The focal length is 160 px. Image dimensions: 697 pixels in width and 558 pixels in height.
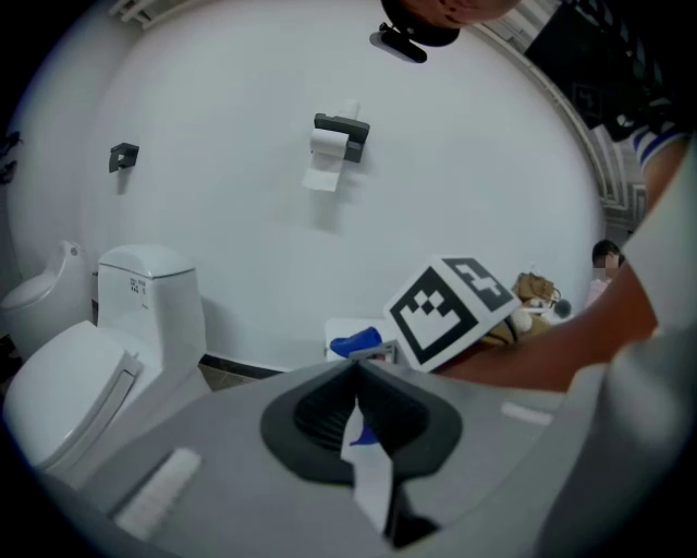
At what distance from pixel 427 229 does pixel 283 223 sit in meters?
0.54

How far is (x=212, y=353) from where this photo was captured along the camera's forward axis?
629 mm

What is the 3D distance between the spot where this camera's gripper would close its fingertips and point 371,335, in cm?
12.5

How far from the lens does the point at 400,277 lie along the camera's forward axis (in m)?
0.64

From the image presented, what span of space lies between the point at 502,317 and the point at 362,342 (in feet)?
0.60

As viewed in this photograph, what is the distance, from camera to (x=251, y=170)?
46.7 centimetres

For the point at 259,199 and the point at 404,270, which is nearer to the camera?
the point at 259,199

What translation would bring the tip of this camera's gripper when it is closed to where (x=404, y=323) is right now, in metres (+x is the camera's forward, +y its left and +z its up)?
(0.012, -0.033, 0.018)

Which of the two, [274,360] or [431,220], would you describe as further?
[274,360]

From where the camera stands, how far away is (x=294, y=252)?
56.5cm

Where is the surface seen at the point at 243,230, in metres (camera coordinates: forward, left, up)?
(0.519, 0.393, 0.172)

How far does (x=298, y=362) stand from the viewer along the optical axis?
0.69 metres

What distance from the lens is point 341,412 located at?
0.09 metres

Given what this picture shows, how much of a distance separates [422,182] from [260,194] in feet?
1.95

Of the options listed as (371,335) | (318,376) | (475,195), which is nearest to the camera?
(318,376)

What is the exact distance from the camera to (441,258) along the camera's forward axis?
11.2cm

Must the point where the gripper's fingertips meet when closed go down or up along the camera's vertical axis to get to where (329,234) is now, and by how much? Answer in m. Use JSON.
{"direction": "up", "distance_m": 0.205}

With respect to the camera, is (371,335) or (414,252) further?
(414,252)

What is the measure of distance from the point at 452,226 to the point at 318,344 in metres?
0.77

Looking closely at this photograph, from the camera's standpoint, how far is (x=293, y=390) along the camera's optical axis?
0.212 feet

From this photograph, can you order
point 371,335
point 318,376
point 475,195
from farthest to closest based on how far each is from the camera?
point 475,195, point 371,335, point 318,376

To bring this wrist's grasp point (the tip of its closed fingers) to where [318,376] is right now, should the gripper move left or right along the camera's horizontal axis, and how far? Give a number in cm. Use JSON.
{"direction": "left", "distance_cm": 2.7}

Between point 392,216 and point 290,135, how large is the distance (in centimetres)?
47.4

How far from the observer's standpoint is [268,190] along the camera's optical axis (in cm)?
49.7

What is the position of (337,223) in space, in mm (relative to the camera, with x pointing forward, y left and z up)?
(558, 52, 189)

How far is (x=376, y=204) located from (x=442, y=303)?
21.04 inches

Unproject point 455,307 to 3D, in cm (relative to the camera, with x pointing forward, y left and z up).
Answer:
(9.4, -6.6, -1.9)
